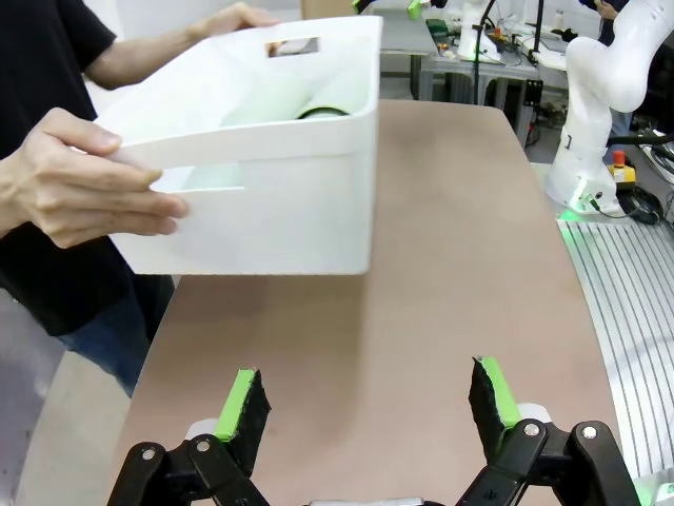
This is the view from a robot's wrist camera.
Measured from the camera, the farther of the spot at pixel (521, 442) and the spot at pixel (389, 444) is the spot at pixel (389, 444).
Along the camera's viewing axis, the spot at pixel (517, 364) is 42.2 centimeters out.
The picture puts the spot at pixel (496, 323) at a depth of 46.6 centimeters.
Comparing the spot at pixel (159, 144) and the spot at pixel (611, 339), the smaller distance from the camera belongs to the spot at pixel (159, 144).
From the lens, the spot at pixel (526, 441) is about 8.5 centimeters away.
